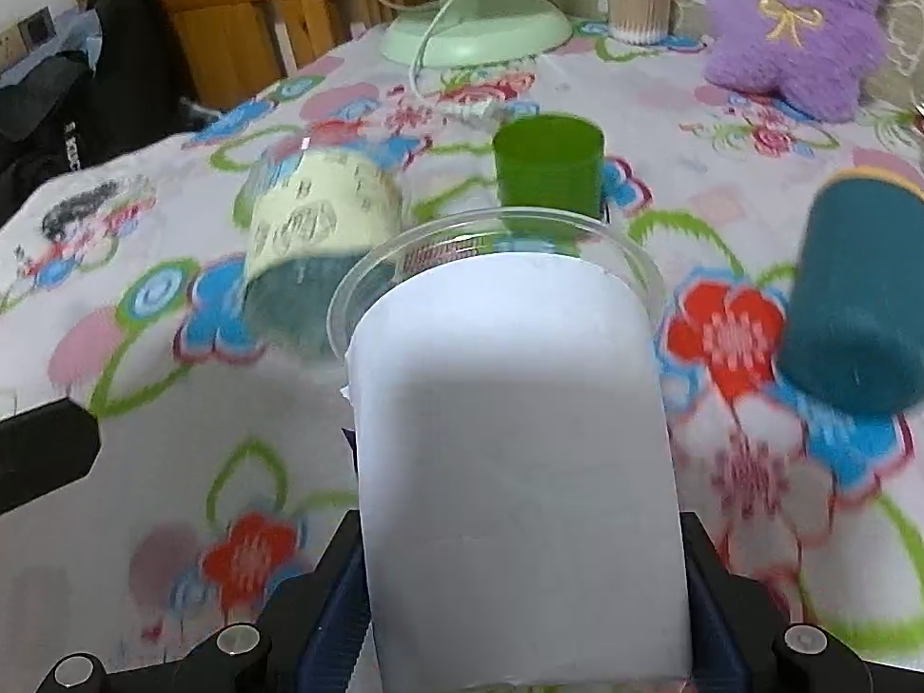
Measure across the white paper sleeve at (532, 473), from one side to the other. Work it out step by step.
Physical span ≈ 5.4 cm
Opposite edges: (358, 489), (671, 461)
Apparent span = √((671 - 358)² + (489 - 461)²) = 314 px
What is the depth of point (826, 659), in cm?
6.7
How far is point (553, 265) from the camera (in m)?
0.102
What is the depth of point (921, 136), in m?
0.355
